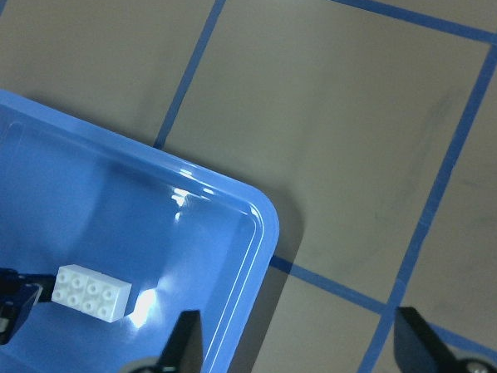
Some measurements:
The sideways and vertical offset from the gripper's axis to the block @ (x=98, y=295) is 0.16 metres to the left and 0.06 metres down.
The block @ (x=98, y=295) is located 0.24 metres from the end effector's fingertips.
